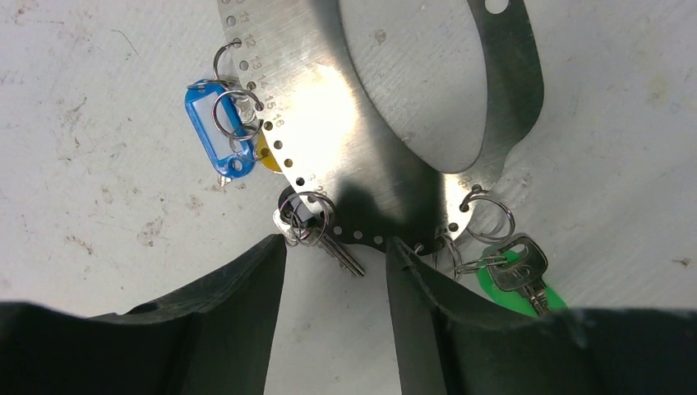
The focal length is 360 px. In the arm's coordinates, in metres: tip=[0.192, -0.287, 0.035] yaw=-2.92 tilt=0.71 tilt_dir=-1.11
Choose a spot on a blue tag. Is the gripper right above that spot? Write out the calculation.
Blue tag: at (233, 168)
Going straight down, the gripper lands at: (345, 228)
Gap right in the picture ≈ -0.055 m
Gap up in the picture ≈ 0.027 m
Picture right, in the arm's axes = (cos(yaw), sin(yaw)) = (cos(-2.92), sin(-2.92)) = (-0.976, -0.220)
Picture up, in the arm's axes = (-sin(yaw), cos(yaw)) = (0.220, -0.976)
Move = gap right * picture right + gap up * picture up = -0.055 * (-0.976, -0.220) + 0.027 * (0.220, -0.976) = (0.060, -0.014) m
Target = tip + move = (0.192, -0.287) + (0.060, -0.014) = (0.252, -0.301) m
Distance to move = sqrt(0.060^2 + (-0.014)^2) = 0.062 m
Lined up (within 0.02 m)? 0.062 >= 0.02, so no
